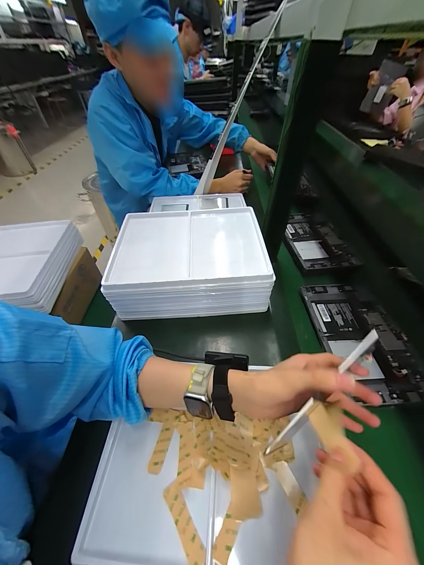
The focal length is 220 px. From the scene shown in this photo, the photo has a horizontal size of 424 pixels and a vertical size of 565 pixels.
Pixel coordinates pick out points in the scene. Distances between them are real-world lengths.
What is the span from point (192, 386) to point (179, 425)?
98 millimetres

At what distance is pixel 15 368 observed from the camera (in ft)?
0.75

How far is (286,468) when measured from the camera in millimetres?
298

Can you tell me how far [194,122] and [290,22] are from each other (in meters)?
0.49

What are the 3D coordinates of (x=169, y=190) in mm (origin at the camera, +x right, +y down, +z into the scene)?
(-153, -331, 776)

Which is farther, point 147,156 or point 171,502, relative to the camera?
point 147,156

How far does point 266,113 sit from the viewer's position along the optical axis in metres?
1.79

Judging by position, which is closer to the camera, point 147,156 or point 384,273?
point 384,273

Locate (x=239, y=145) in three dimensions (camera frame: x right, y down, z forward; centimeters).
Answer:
(11.3, -57.0, 89.6)

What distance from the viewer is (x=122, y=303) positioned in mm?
432

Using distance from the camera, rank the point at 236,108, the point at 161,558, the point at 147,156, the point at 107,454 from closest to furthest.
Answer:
the point at 161,558, the point at 107,454, the point at 236,108, the point at 147,156

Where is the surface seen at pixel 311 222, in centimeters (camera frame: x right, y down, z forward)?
(30.9, -18.6, 67.0)

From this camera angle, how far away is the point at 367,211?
62.49 inches

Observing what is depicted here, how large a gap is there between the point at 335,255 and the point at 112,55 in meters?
0.82

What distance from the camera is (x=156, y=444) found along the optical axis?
1.069 feet

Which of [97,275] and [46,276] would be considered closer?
[46,276]

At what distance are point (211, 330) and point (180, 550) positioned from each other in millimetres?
351

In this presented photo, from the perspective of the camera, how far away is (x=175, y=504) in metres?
0.28

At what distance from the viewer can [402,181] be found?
49.87 inches

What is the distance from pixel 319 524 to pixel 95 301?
2.440 feet

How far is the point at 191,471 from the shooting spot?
0.978 ft

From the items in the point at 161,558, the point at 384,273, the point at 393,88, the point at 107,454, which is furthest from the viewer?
the point at 393,88

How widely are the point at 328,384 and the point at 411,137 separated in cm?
155.0
